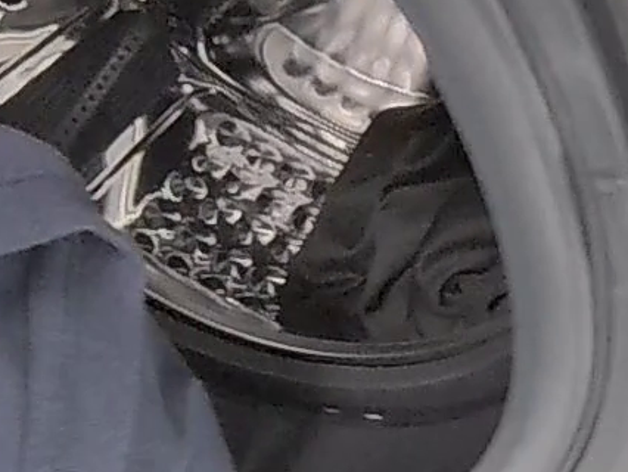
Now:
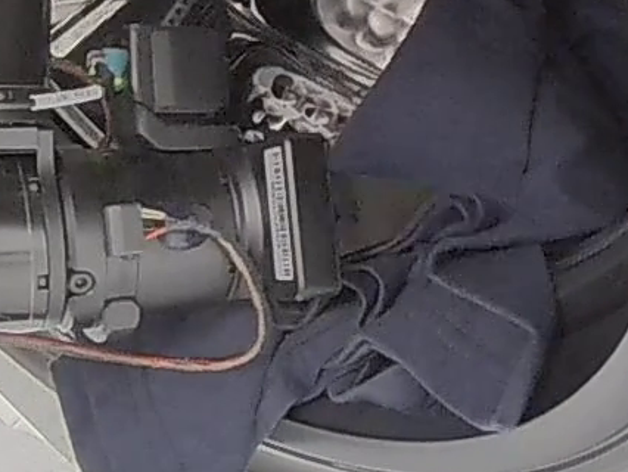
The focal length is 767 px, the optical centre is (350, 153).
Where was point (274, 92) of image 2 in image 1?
[219, 138]
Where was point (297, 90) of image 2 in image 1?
[242, 137]
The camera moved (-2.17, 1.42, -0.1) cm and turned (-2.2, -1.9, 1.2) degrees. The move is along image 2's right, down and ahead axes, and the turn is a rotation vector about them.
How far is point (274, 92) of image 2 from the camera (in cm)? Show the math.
Same point in image 1: (219, 138)
Lens distortion: small
Corrected for the turn = (219, 138) rotated by (2.2, 1.9, -1.2) degrees = (244, 111)
Disparity in x = 244 - 274 = -30 px
Pixels from centre = 244 - 350 = -106 px
Depth = (focal length * move right - pixels from centre * move ahead) / disparity = (767 * (-2.17) - (-106) * (-0.1)) / (-30) = (-1664.39 - 10.6) / (-30) = -1674.99 / (-30) = 55.8 cm
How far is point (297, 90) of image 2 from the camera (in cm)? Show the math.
Same point in image 1: (242, 137)
Lens distortion: small
Corrected for the turn = (242, 137) rotated by (2.2, 1.9, -1.2) degrees = (267, 110)
Disparity in x = 267 - 297 = -30 px
Pixels from centre = 267 - 350 = -83 px
Depth = (focal length * move right - pixels from centre * move ahead) / disparity = (767 * (-2.17) - (-83) * (-0.1)) / (-30) = (-1664.39 - 8.3) / (-30) = -1672.69 / (-30) = 55.8 cm
